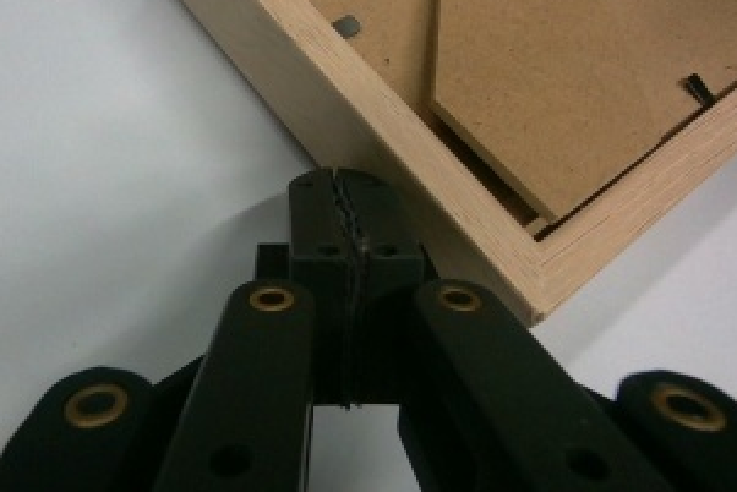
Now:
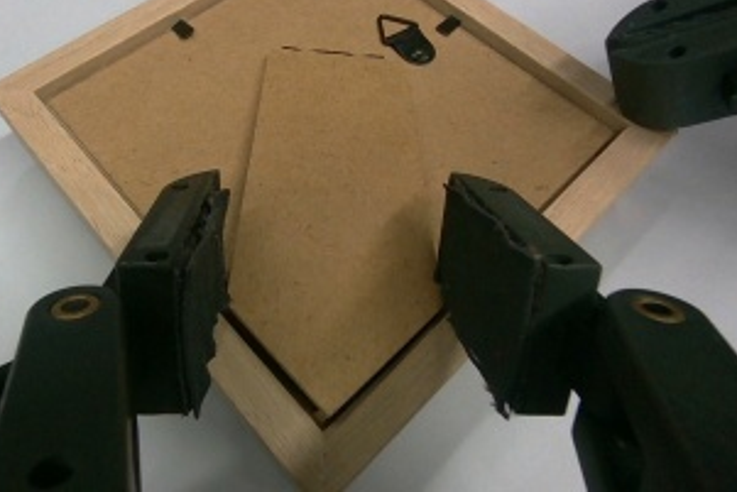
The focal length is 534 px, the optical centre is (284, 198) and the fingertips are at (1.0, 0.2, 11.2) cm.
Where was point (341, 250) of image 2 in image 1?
[549, 77]
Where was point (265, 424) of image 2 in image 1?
[476, 227]
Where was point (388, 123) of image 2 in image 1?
out of view
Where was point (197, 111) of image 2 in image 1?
out of view
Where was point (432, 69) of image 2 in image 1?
out of view
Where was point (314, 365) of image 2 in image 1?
[536, 170]
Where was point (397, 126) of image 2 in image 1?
out of view
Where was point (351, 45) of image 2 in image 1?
out of view
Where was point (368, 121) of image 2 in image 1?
out of view
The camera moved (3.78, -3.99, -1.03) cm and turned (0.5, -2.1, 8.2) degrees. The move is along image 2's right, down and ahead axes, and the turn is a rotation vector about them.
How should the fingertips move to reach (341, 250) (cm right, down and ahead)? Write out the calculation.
In image 1: (549, 77)
Lens distortion: small
Without the rotation = (549, 77) rotated by (-0.5, 2.1, -8.2) degrees = (553, 41)
Shift in x = 553 - 341 = 212 px
Pixels from centre = 553 - 284 = 269 px
Depth = (focal length * move right - pixels from centre * move ahead) / shift = (534 * 3.78 - 269 * (-1.03)) / 212 = (2018.52 - (-277.07)) / 212 = 2295.59 / 212 = 10.8 cm
Right of the camera = (x - centre x) * depth / focal length = (341 - 284) * 10.8 / 534 = 1.2 cm
Down from the camera = (y - centre y) * depth / focal length = (250 - 198) * 10.8 / 534 = 1.1 cm
From the fingertips = (right, down, depth) - fingertips = (1.2, 1.1, 10.8) - (1.0, 0.2, 11.2) = (0.2, 0.9, -0.4) cm
Is that point where the fingertips would close? yes
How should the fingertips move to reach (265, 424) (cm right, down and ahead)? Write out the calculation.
In image 1: (476, 227)
Lens distortion: small
Without the rotation = (476, 227) rotated by (-0.5, 2.1, -8.2) degrees = (501, 203)
Shift in x = 501 - 265 = 236 px
Pixels from centre = 501 - 284 = 217 px
Depth = (focal length * move right - pixels from centre * move ahead) / shift = (534 * 3.78 - 217 * (-1.03)) / 236 = (2018.52 - (-223.51)) / 236 = 2242.03 / 236 = 9.5 cm
Right of the camera = (x - centre x) * depth / focal length = (265 - 284) * 9.5 / 534 = -0.3 cm
Down from the camera = (y - centre y) * depth / focal length = (424 - 198) * 9.5 / 534 = 4.0 cm
From the fingertips = (right, down, depth) - fingertips = (-0.3, 4.0, 9.5) - (1.0, 0.2, 11.2) = (-1.3, 3.8, -1.7) cm
Is that point where the fingertips would close? no
